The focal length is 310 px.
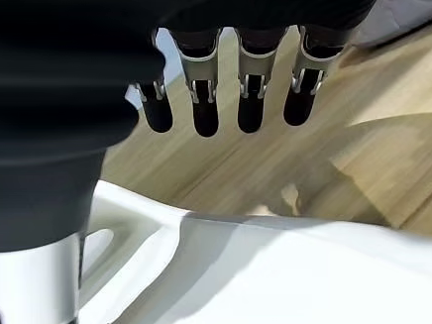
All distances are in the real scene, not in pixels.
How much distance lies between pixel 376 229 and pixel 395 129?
0.220 ft

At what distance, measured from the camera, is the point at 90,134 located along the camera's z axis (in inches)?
2.23

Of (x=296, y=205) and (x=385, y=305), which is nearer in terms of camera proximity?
(x=385, y=305)

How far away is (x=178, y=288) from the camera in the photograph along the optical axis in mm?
114

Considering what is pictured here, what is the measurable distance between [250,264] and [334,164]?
75mm

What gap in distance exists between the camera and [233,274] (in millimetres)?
105

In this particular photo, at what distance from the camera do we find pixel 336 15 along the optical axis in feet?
0.261

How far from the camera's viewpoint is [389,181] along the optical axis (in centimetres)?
12.3

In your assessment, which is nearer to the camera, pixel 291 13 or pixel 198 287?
pixel 291 13

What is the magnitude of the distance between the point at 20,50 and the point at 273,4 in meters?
0.054

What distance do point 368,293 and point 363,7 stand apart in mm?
73

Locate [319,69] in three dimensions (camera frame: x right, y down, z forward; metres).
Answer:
(0.040, -0.036, 0.122)

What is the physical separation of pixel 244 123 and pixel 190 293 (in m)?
0.084

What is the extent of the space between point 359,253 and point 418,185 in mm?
45

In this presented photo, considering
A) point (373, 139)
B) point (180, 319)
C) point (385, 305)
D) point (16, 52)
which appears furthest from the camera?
point (373, 139)

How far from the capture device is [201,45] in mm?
120

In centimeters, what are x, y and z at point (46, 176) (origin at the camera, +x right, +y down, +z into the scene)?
(-3.0, 0.3, 5.7)

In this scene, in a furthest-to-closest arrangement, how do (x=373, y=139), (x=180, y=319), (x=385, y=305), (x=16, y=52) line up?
(x=373, y=139) > (x=180, y=319) > (x=385, y=305) > (x=16, y=52)

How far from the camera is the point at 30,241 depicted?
61 mm

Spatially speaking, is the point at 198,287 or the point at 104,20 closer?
the point at 104,20

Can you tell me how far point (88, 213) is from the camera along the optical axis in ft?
0.224

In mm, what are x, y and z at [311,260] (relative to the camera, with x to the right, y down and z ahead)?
(30, 31, 94)

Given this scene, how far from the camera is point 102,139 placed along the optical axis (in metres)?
0.059
